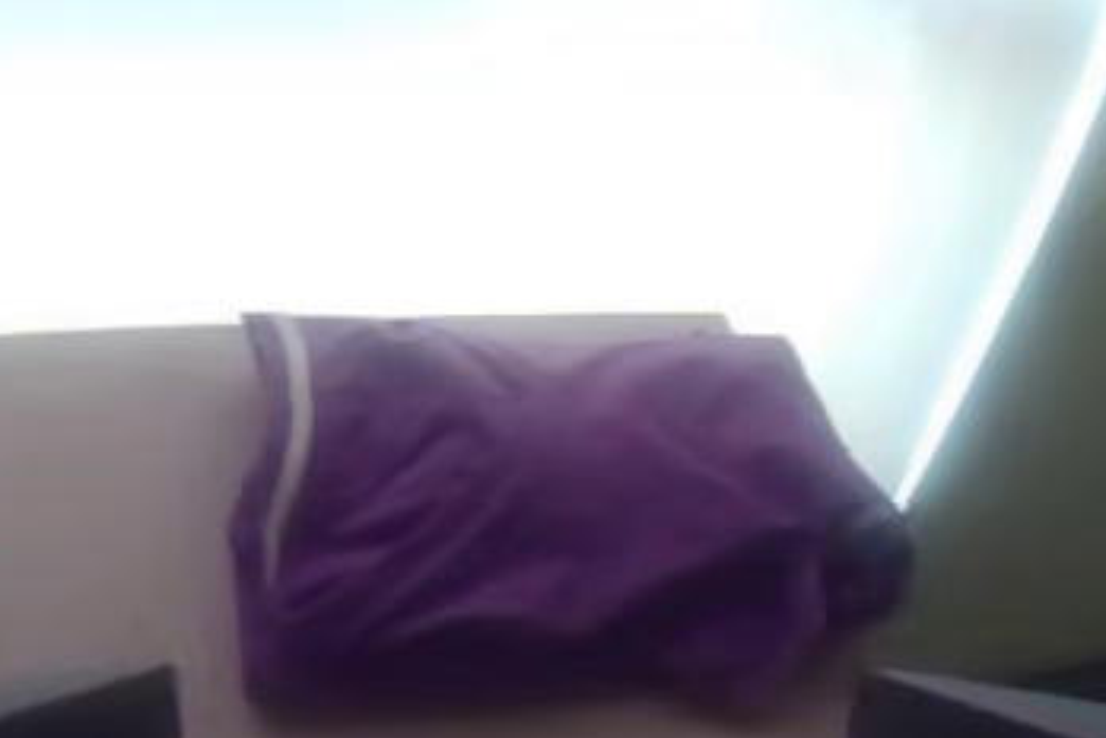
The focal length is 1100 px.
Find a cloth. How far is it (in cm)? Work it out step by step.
Location: (548, 520)
Edge pixels: (236, 511), (901, 516)
Apparent size = √((901 − 236)² + (516 − 511)²) = 665 px
True size ≈ 27.6 cm
Depth = focal length × true size / apparent size = 1100 × 27.6 / 665 = 45.7 cm
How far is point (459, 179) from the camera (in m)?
0.699
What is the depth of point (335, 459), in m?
0.455
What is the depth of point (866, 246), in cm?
78.1
